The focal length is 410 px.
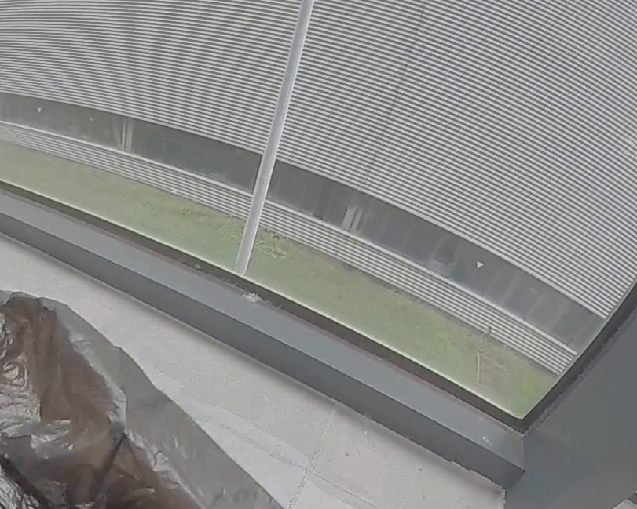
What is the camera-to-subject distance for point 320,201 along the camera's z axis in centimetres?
53.0

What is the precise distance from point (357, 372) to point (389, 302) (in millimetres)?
103

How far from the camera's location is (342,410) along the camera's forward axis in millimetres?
484

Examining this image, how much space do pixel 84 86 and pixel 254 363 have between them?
48.1 centimetres

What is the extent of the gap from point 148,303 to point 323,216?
0.268m

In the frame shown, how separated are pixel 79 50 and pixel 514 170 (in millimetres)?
585

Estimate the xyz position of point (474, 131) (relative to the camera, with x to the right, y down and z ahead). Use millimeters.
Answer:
(170, -133, 455)

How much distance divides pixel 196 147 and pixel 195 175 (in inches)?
1.50

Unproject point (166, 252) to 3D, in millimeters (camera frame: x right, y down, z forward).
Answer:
(-230, -10, 605)

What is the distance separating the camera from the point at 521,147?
0.447 meters

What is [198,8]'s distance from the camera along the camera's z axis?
47.2 centimetres

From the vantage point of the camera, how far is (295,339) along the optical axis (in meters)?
0.520

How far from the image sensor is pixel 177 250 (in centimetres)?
60.2

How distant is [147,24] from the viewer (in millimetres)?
492

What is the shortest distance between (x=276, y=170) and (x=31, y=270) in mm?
396

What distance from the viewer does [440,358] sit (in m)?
0.548

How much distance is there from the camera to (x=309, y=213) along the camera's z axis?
0.538 m

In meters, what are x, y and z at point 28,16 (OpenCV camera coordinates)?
(-0.409, -0.411, 0.511)
